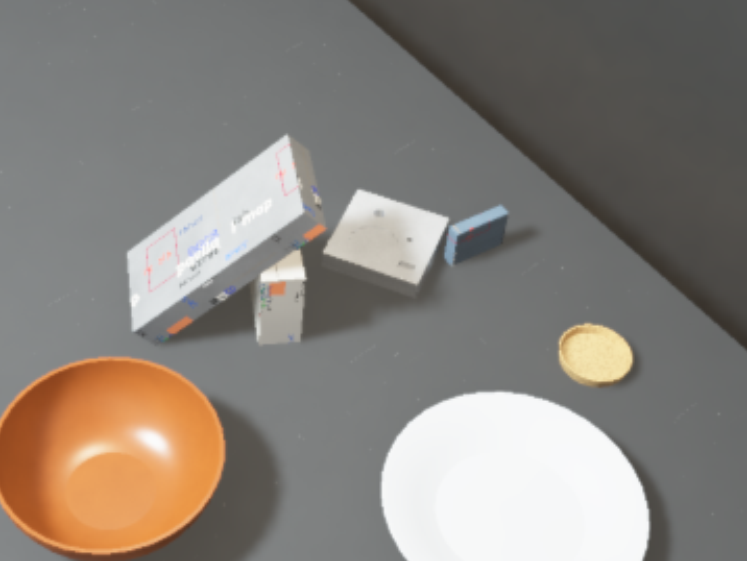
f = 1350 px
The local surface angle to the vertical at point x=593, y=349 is 90°.
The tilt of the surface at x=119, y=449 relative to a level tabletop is 7°.
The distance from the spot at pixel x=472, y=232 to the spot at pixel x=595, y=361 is 15.6 centimeters.
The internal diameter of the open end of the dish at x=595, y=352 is 5.9 centimeters.
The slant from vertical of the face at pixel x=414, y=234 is 90°.
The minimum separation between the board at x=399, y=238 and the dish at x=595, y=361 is 13.0 centimeters.
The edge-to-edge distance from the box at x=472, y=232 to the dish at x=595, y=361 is 11.6 centimeters.
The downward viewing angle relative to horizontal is 48°.
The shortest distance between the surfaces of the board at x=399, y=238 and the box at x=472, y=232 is 0.7 centimeters.
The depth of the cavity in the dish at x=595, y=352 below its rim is 0.8 centimeters.
